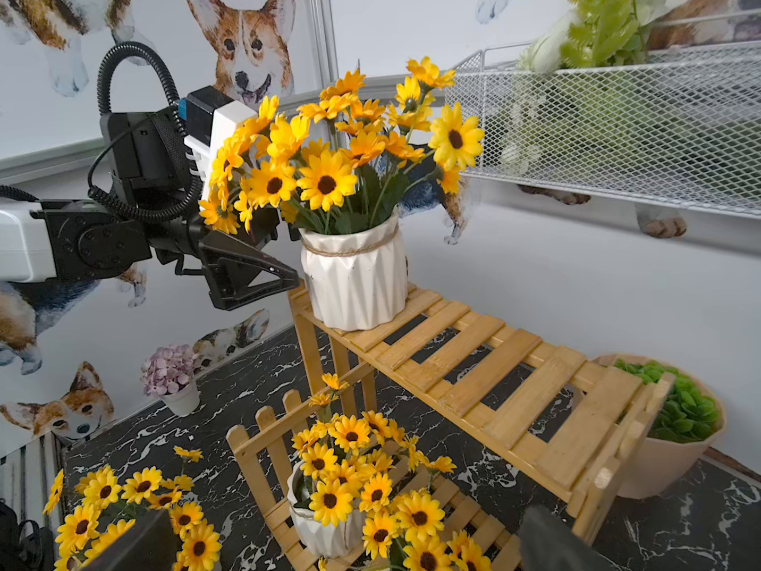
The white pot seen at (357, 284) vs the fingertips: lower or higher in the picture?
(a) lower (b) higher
b
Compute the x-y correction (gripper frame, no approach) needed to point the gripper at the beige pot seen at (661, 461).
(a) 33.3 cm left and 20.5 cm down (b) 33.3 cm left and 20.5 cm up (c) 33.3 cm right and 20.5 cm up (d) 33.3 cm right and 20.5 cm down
d
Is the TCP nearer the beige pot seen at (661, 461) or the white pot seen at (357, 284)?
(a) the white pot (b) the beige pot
a
